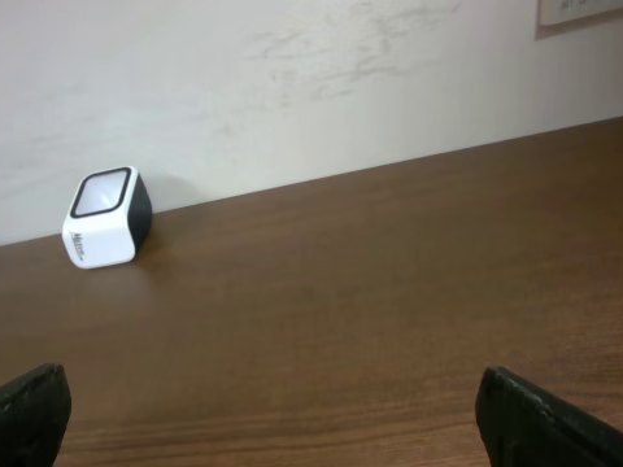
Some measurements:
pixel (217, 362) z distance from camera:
0.34 metres
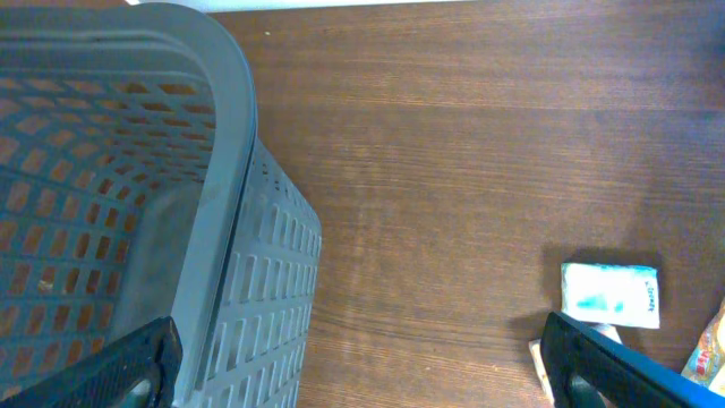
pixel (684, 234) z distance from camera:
0.36 metres
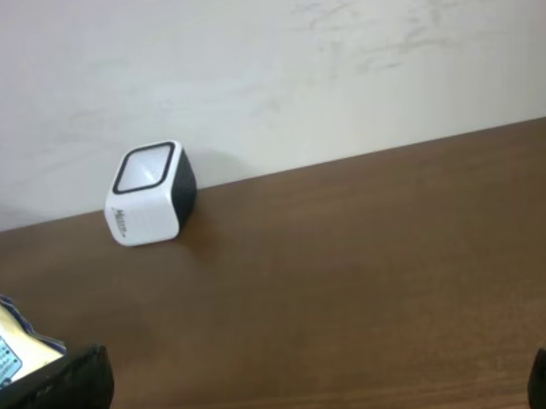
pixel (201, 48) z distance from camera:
0.57 metres
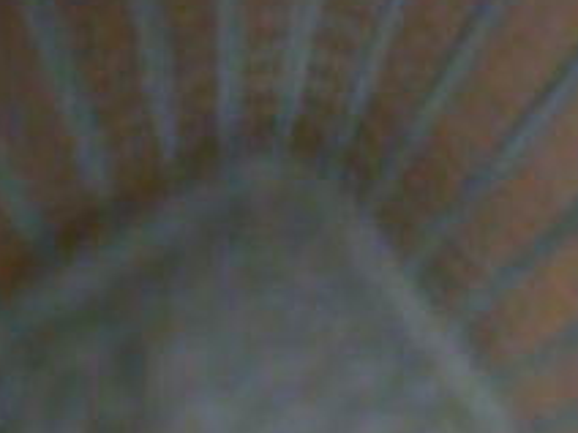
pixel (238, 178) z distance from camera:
0.46 metres
